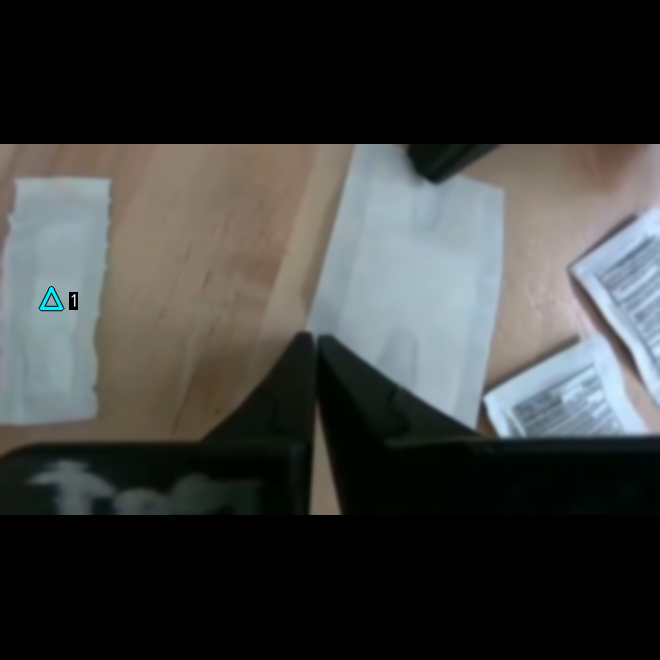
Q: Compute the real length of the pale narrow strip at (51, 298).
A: About 6.4 cm.
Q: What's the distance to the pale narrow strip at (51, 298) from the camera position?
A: 10.4 cm, roughly.
